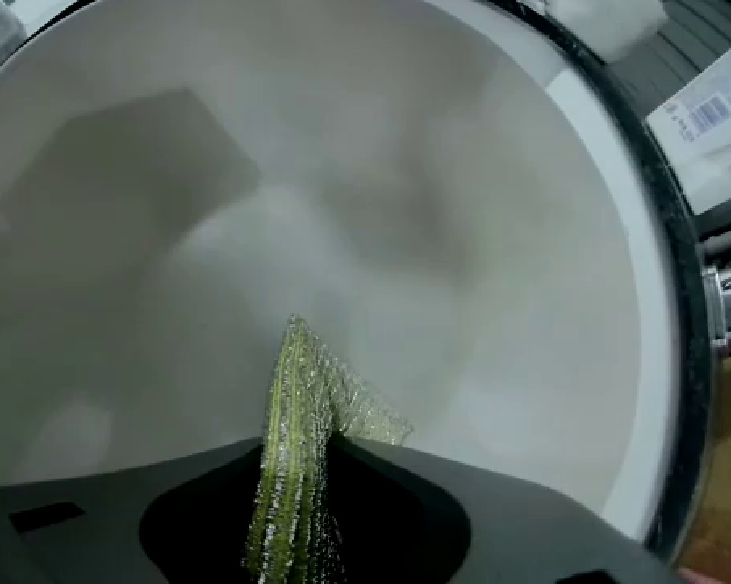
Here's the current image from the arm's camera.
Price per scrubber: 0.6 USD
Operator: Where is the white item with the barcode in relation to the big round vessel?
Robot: The white item with the barcode is next to the round vessel, on its right side.
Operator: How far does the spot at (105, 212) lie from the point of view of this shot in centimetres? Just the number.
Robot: 9
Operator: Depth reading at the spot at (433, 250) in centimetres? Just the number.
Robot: 15
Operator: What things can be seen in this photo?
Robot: A round white pan with a dark rim, a shiny yellow-green mesh scrubber, a dark gripper, and a white item with a barcode are in view.
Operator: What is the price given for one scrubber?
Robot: The price given is 0.6 USD per scrubber.
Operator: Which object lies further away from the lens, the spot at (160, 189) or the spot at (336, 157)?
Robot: spot at (336, 157)
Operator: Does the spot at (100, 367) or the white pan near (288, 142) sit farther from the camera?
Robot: white pan near (288, 142)
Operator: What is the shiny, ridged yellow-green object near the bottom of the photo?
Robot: A mesh scrubber
